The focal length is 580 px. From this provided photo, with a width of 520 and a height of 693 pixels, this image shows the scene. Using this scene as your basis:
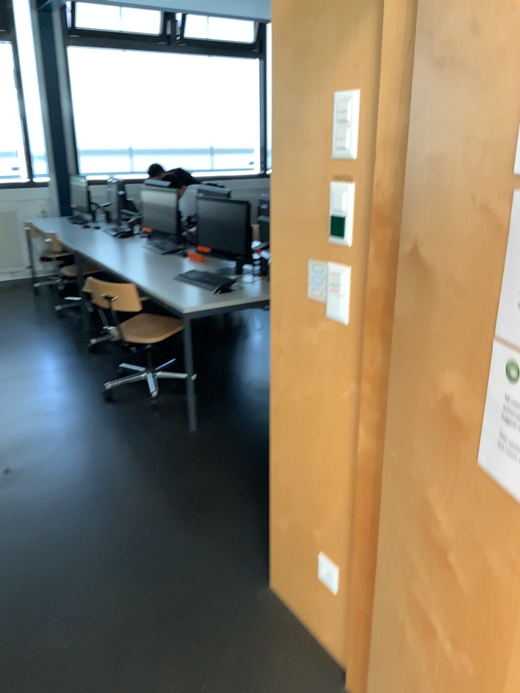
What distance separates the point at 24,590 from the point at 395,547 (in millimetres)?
1544

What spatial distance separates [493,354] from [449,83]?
0.43 meters

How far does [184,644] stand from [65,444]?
1.58 m

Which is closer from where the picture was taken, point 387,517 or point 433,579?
point 433,579

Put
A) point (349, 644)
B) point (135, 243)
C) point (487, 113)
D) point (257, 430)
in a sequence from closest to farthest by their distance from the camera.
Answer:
point (487, 113)
point (349, 644)
point (257, 430)
point (135, 243)

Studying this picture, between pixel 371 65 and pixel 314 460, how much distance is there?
40.0 inches

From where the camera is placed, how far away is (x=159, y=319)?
364 centimetres

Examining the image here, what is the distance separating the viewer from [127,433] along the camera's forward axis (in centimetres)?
328

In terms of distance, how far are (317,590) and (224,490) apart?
108cm

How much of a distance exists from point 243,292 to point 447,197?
2.43 meters

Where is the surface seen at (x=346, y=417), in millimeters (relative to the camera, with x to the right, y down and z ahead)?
(226, 201, 1491)

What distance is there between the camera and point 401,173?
1134 millimetres

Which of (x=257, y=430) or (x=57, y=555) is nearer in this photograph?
(x=57, y=555)

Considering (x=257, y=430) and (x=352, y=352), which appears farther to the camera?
(x=257, y=430)

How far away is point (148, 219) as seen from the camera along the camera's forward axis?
4852 millimetres

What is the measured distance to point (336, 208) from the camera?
139 centimetres

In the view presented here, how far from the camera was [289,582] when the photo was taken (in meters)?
1.89

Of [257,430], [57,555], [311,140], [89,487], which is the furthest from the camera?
[257,430]

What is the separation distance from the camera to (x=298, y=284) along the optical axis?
5.19ft

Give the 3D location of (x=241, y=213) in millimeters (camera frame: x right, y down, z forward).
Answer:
(-112, -783, 3631)

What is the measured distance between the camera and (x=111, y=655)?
184 cm

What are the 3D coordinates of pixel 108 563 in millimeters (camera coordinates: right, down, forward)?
(-586, 874, 2258)

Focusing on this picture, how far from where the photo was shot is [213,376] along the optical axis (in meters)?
4.14
